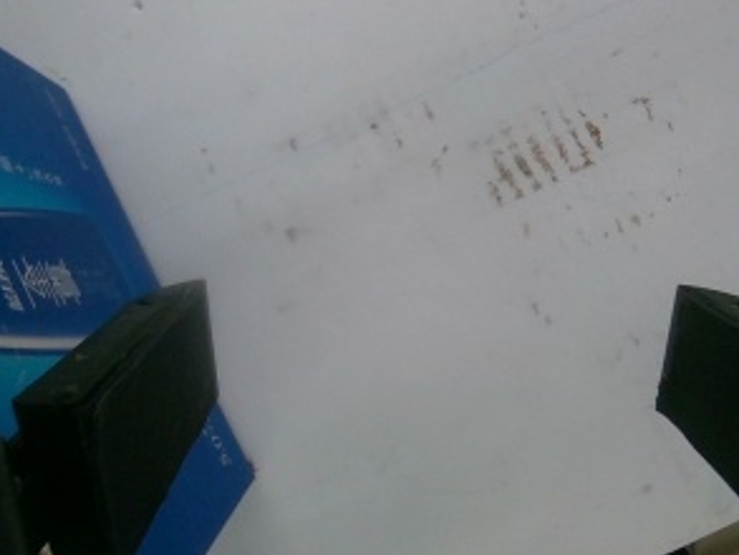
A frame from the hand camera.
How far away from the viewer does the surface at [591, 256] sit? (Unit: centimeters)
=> 30.9
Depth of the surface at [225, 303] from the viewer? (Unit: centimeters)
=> 31.1
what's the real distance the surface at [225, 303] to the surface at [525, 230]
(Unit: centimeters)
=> 17.5
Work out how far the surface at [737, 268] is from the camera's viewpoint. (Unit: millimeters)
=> 308
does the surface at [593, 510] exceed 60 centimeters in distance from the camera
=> no
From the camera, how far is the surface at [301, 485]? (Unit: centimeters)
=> 31.3
